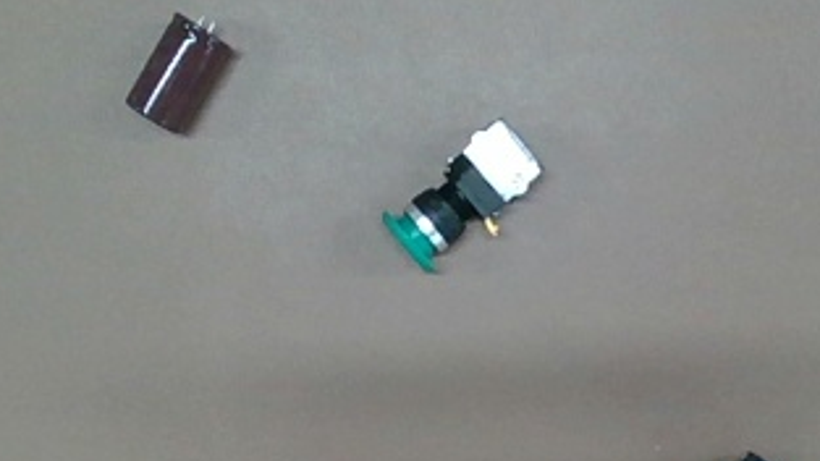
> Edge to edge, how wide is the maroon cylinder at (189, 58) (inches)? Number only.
1.2
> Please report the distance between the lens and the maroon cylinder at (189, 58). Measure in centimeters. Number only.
48.8
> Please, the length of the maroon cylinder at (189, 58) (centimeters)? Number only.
5.4
